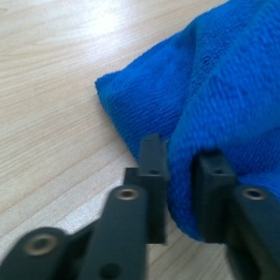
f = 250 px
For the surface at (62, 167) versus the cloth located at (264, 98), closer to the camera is the cloth located at (264, 98).
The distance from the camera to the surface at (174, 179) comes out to four inches.
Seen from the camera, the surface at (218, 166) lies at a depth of three inches.
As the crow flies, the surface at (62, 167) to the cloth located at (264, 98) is four inches.
